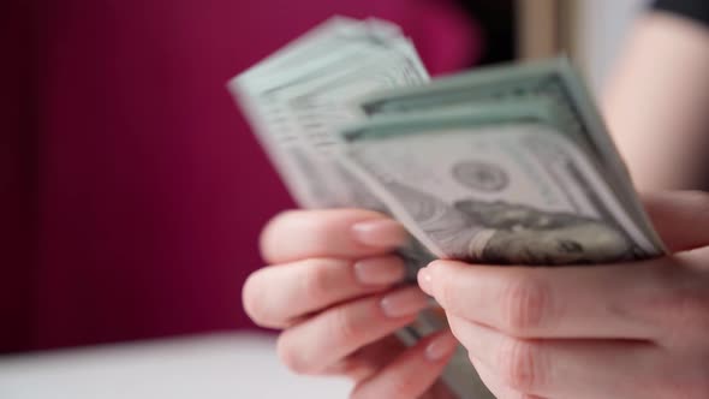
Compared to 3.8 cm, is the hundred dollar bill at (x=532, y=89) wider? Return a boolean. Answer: True
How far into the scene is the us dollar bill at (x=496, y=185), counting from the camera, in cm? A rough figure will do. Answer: Approx. 32 cm.
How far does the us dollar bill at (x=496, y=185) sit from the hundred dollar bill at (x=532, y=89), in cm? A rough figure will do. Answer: Approx. 4 cm.
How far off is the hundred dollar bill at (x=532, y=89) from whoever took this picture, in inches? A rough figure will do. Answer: Approx. 12 in.
